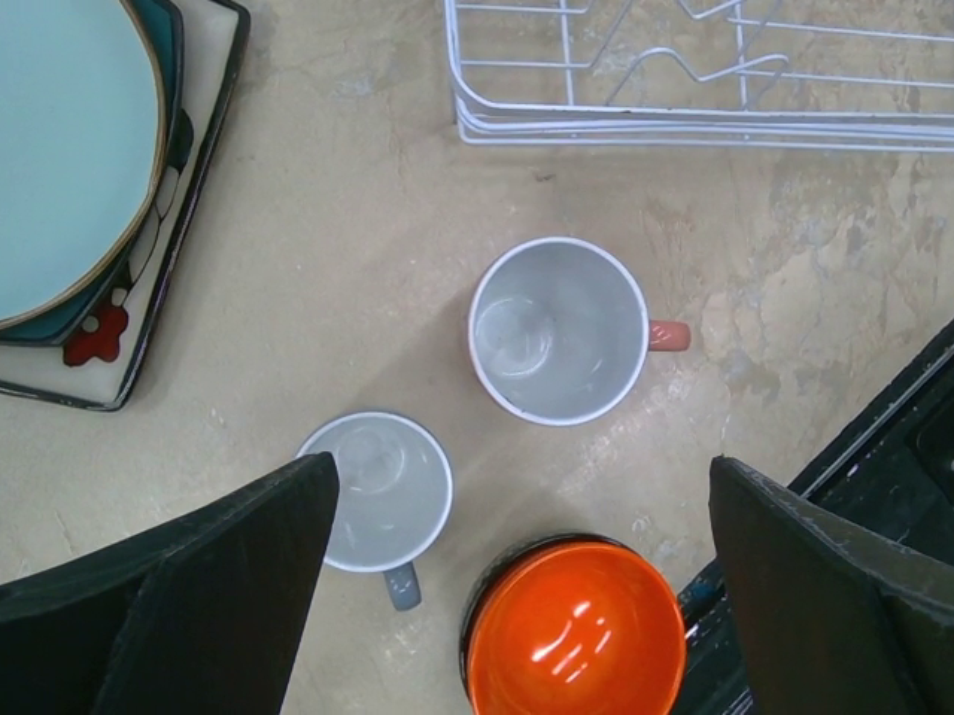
### Give me the side offset to the round teal plate at 36,75, measured from the fingertips. In millimetres, please. No need to be exact. Format: JSON Use signs: + is right.
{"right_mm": -219}

### What is the projected distance from the fingertips to the square dark-rimmed flower-patterned plate at 81,373 along the approach direction (millimetres)? No need to be exact. Format: JSON
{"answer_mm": 116}

### How far am I from the orange bowl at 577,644, measured at the fingertips (millimetres)? No need to be exact. Format: JSON
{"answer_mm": 229}

### How far is the round teal plate at 36,75 in front of your fingers, counting only the direction they point (millimetres)? No need to be exact. Format: JSON
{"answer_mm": 198}

